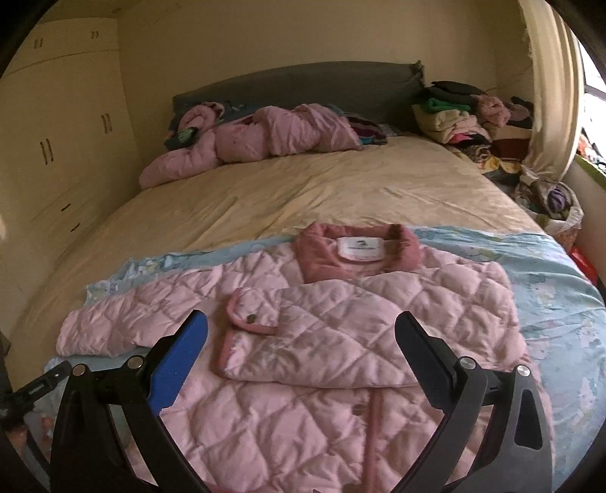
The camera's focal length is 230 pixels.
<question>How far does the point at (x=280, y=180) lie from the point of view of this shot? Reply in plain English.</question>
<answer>The estimated depth of the point at (x=280, y=180) from the camera is 88.5cm.</answer>
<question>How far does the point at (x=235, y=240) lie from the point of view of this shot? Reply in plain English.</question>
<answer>The estimated depth of the point at (x=235, y=240) from the camera is 56.7cm.</answer>
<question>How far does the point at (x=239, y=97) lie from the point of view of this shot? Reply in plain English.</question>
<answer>The estimated depth of the point at (x=239, y=97) from the camera is 152.8cm.</answer>
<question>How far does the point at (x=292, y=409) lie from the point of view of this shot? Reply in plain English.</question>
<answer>The estimated depth of the point at (x=292, y=409) from the camera is 21.8cm.</answer>
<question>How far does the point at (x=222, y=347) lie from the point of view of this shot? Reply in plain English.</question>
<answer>The estimated depth of the point at (x=222, y=347) from the camera is 27.5cm.</answer>
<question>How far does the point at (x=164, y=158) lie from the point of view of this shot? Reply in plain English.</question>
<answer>The estimated depth of the point at (x=164, y=158) from the camera is 115.4cm.</answer>
